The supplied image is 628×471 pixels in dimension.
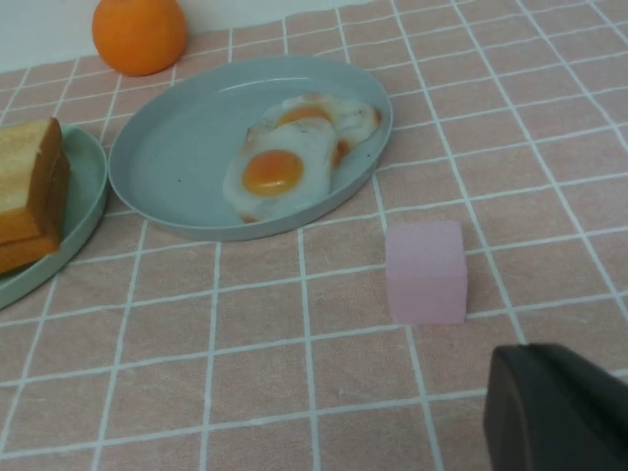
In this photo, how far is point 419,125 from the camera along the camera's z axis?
15.39 inches

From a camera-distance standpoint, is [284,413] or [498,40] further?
[498,40]

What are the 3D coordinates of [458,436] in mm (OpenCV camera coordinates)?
(58, 81, 239)

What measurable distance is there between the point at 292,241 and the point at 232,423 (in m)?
0.112

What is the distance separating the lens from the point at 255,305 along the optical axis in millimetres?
304

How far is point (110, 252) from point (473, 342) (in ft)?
0.696

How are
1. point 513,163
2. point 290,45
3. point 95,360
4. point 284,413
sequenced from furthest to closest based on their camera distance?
point 290,45
point 513,163
point 95,360
point 284,413

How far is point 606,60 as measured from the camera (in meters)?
0.408

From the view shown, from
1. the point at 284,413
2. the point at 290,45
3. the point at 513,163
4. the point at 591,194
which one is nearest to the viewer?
the point at 284,413

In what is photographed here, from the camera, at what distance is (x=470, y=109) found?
1.292 feet

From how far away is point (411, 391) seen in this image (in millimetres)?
256

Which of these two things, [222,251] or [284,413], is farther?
[222,251]

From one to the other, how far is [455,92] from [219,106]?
0.170 m

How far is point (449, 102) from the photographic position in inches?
15.90

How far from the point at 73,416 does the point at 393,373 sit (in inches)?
5.86

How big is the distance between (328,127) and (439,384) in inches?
7.13

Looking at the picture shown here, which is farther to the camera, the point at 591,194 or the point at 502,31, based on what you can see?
the point at 502,31

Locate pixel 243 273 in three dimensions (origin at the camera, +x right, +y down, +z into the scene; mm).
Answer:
(-39, 21, 321)

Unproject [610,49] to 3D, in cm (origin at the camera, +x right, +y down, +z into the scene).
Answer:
(20.2, -12.7, 41.6)

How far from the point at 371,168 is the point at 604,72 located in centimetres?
17.8

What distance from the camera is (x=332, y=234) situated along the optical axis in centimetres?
33.2

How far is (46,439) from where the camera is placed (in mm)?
265

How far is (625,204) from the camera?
31.4cm
